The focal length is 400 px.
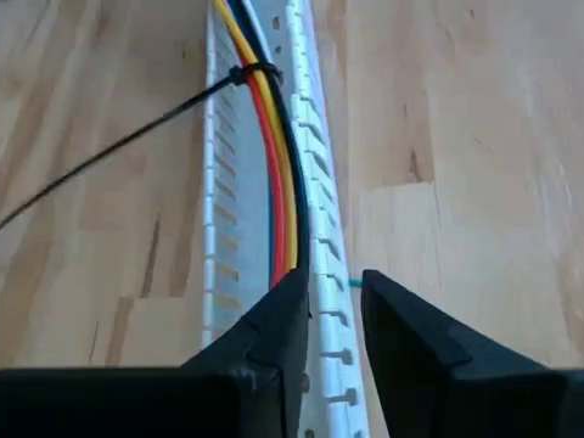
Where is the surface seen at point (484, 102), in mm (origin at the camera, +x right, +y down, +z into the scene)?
(100, -60, 201)

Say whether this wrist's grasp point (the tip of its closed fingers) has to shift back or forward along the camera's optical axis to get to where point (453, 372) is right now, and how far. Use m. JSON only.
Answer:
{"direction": "back", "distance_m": 0.053}

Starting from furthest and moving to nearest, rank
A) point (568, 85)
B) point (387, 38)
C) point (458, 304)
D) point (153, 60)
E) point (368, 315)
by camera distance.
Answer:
1. point (153, 60)
2. point (387, 38)
3. point (568, 85)
4. point (458, 304)
5. point (368, 315)

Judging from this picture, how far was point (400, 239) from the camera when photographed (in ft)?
0.616

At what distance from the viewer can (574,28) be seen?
20.2 cm

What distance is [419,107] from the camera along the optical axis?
0.694 feet

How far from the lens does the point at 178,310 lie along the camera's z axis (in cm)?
20.9

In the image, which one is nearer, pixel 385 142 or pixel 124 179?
pixel 385 142

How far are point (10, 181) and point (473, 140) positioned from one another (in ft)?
1.018

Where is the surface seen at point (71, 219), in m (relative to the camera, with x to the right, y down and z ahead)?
(-0.142, 0.000, 0.256)

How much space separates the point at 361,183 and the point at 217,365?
0.528 feet

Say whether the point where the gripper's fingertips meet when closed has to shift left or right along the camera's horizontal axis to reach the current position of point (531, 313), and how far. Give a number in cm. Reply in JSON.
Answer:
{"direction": "right", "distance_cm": 8.6}

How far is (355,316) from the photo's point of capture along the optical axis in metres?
0.179

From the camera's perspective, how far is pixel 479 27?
8.64 inches

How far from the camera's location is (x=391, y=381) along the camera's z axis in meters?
0.080

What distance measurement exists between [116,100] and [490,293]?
10.69 inches

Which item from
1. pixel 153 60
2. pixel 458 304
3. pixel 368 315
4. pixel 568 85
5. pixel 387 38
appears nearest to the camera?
pixel 368 315

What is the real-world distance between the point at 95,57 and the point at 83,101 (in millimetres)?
43

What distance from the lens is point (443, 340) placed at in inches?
2.59

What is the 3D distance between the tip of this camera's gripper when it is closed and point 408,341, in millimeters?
39

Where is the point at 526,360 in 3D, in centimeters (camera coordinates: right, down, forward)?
(3.6, 2.2, 6.0)

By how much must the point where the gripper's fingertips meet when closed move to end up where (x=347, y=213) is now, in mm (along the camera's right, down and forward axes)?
(15, -22, 92)

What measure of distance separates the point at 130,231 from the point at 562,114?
240mm

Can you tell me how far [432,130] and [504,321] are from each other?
100mm

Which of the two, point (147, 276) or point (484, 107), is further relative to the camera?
point (147, 276)

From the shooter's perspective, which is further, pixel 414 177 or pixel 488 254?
pixel 414 177

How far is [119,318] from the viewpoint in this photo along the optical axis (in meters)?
0.218
